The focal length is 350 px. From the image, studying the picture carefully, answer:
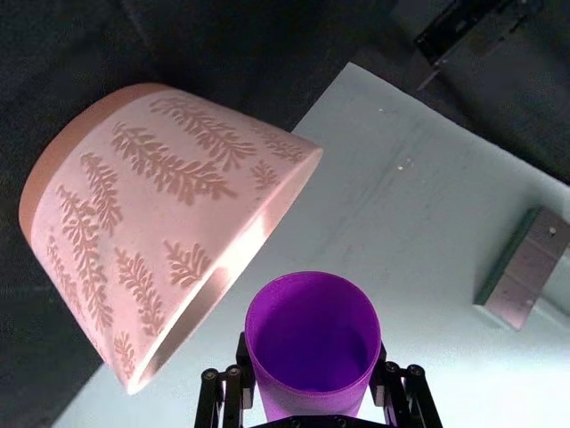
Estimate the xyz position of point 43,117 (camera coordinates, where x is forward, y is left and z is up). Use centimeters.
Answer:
(11.4, 7.9, 3.2)

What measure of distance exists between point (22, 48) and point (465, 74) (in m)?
0.783

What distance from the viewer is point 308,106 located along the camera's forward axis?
1.477 ft

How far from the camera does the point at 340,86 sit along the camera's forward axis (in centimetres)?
80.1

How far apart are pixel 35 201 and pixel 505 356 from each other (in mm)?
869

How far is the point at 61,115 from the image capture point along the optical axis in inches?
4.72

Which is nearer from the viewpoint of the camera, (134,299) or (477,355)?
(134,299)

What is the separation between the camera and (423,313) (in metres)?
0.728

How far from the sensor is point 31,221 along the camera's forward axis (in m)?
0.129

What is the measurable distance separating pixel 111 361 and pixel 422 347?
725mm

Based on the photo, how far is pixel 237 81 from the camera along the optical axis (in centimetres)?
22.6

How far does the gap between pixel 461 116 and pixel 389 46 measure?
203mm

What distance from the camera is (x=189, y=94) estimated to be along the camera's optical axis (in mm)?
149

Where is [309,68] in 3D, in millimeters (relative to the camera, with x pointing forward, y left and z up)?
(349, -25, 146)

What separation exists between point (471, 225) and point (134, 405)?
78.6cm

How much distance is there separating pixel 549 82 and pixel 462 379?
604 mm

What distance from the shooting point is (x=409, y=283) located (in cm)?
73.6

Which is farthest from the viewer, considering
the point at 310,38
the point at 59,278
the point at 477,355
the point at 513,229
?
the point at 513,229

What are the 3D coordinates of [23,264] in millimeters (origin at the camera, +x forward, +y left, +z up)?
(156, 117, -22)

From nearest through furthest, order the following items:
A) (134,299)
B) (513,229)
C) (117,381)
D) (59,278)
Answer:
(134,299) < (59,278) < (117,381) < (513,229)

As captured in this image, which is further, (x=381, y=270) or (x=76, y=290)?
(x=381, y=270)

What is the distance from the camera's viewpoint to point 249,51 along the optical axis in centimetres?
21.3

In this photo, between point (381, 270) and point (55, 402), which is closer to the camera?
point (55, 402)
